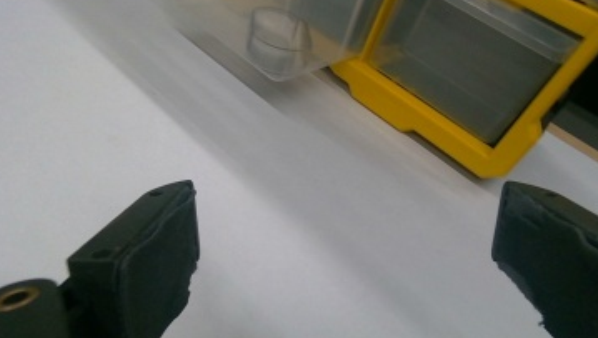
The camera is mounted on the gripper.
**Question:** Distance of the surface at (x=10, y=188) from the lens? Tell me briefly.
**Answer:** Roughly 15.4 centimeters from the viewpoint.

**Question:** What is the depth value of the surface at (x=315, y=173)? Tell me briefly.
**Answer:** Looks like 21.3 centimeters.

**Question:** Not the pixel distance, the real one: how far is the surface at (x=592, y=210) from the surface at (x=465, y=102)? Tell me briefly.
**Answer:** 14.7 centimeters or so.

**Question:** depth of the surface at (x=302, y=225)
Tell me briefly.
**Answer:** Around 18.2 centimeters.

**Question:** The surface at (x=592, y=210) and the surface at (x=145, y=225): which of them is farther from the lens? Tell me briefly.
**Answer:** The more distant is the surface at (x=592, y=210).

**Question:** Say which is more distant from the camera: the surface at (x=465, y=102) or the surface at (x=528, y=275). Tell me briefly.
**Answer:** The surface at (x=465, y=102), it's more distant.

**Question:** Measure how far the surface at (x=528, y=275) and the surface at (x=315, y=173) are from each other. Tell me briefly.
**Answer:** ~14.1 centimeters

